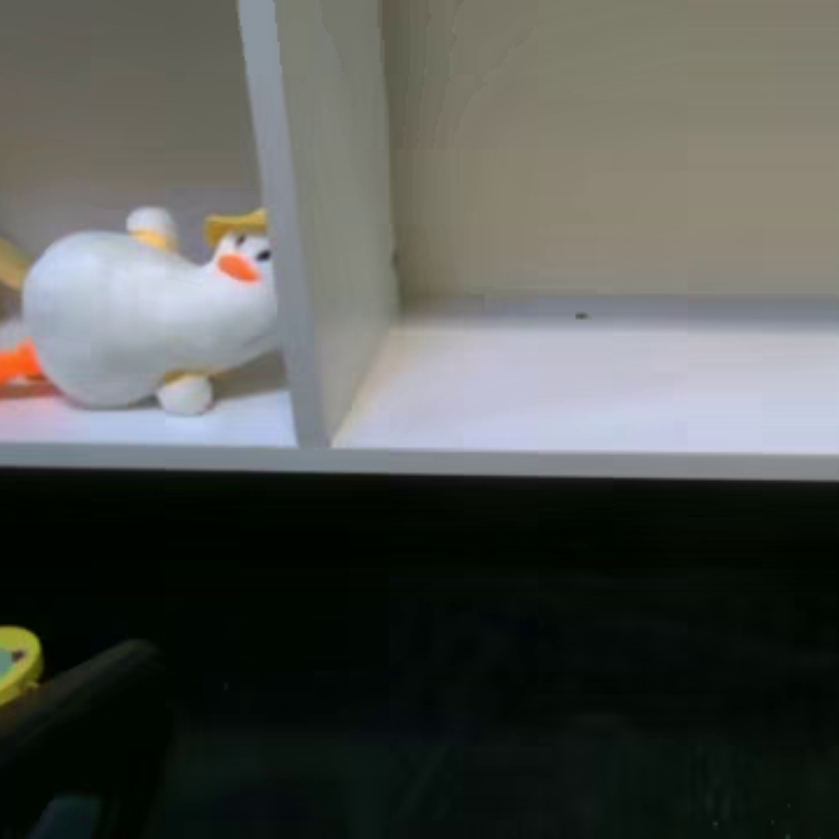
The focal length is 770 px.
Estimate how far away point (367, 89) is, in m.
0.371
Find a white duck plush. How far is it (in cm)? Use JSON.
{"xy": [147, 322], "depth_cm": 30.0}
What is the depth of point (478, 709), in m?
0.296
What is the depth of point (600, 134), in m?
0.430
